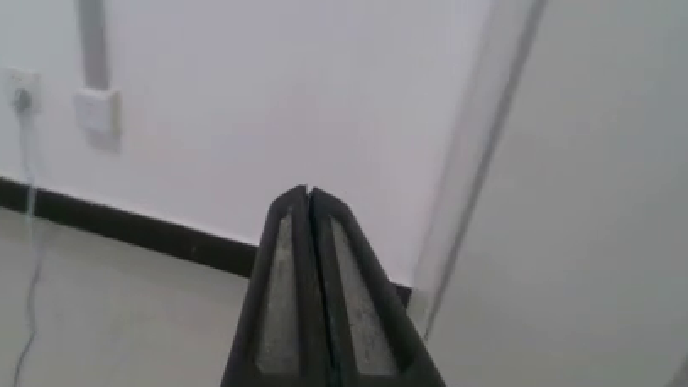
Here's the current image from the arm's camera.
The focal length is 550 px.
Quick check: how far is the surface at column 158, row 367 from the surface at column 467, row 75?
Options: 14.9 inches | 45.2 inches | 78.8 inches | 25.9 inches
25.9 inches
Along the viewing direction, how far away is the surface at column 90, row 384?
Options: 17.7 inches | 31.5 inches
31.5 inches
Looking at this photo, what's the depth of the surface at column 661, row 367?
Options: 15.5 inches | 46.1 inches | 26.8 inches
26.8 inches
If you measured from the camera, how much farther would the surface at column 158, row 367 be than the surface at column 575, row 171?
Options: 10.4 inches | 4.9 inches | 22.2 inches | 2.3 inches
10.4 inches
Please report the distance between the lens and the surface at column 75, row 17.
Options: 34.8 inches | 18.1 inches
34.8 inches
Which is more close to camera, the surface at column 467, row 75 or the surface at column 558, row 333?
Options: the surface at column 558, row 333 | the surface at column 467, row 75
the surface at column 558, row 333
